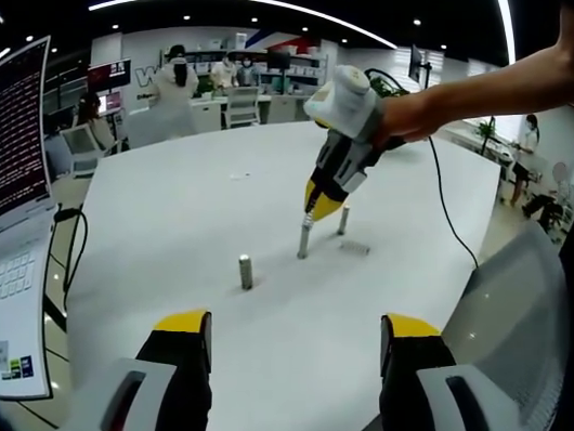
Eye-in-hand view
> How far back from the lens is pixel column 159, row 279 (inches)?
Looks like 12.1 inches.
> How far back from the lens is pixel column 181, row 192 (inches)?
Maybe 21.2 inches.
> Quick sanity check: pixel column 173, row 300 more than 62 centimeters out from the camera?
No
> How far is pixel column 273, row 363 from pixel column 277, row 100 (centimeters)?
About 336.4 centimeters, straight-line.
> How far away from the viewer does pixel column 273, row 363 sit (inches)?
About 8.7 inches.
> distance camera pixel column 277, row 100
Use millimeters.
Roughly 3032 millimeters.
